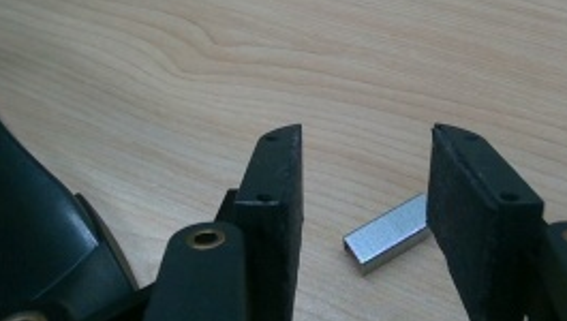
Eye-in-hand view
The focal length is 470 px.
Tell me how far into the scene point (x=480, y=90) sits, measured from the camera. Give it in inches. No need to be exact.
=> 8
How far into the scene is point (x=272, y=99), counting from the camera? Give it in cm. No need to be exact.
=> 22
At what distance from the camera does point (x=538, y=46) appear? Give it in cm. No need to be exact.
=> 22
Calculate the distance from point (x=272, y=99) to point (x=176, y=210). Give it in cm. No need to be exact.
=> 7
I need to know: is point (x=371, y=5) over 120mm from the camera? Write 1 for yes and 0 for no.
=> 1
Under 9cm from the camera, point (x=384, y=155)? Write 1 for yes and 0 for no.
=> 0
